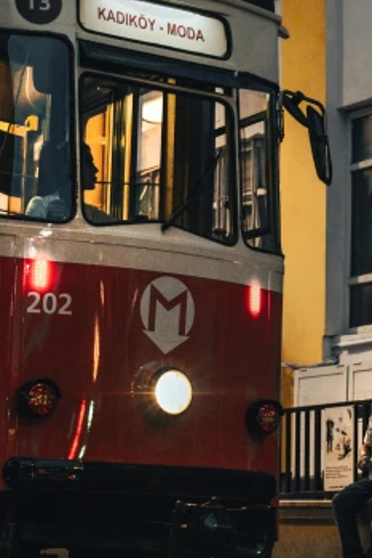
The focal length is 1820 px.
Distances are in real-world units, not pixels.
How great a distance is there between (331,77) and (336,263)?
189 cm

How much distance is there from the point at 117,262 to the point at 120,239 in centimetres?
12

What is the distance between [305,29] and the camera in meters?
18.9

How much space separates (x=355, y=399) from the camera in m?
17.1

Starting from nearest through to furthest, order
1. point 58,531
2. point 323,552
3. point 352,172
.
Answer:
1. point 58,531
2. point 323,552
3. point 352,172

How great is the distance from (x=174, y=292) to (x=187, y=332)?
9.3 inches

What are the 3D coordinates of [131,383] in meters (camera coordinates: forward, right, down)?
(9.76, -0.29, 0.56)

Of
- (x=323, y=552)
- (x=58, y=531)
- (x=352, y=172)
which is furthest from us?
(x=352, y=172)

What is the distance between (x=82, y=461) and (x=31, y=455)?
28 centimetres

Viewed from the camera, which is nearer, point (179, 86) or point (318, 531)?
point (179, 86)

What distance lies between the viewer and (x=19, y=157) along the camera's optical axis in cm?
960

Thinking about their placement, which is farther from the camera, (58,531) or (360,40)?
(360,40)

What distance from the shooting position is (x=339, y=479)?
16149 millimetres

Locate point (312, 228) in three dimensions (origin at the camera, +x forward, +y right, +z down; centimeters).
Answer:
(1837, 127, -51)

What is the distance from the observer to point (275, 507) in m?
10.3

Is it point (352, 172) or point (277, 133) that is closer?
point (277, 133)

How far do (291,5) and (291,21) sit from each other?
0.17m

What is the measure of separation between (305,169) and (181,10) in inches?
332

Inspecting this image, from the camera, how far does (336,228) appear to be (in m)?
18.3

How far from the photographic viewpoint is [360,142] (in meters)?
18.3

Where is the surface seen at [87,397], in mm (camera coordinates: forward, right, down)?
(9591, -521, 626)

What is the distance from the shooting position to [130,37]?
995 centimetres

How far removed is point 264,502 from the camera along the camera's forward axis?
10232 millimetres
